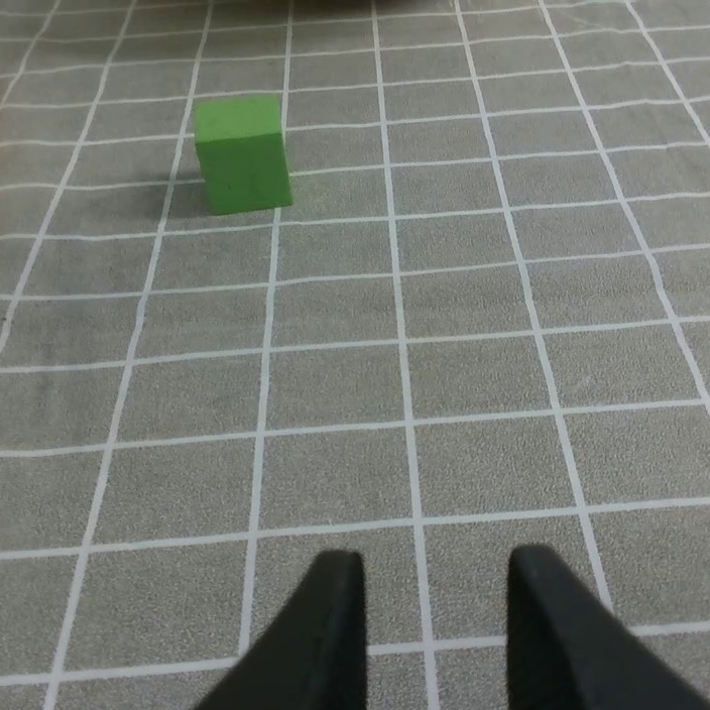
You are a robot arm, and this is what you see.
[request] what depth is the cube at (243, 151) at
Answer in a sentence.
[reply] In this image, the depth of the cube at (243, 151) is roughly 0.352 meters.
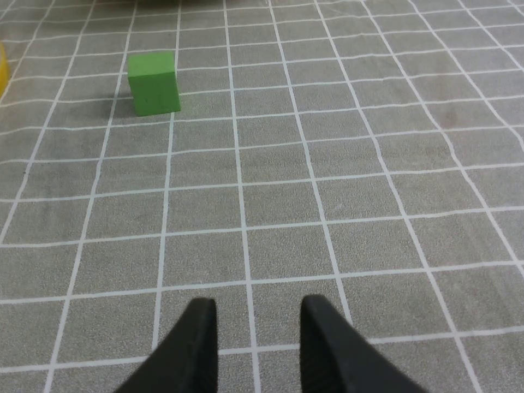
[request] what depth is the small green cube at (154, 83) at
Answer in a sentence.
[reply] In this image, the depth of the small green cube at (154, 83) is roughly 0.353 meters.
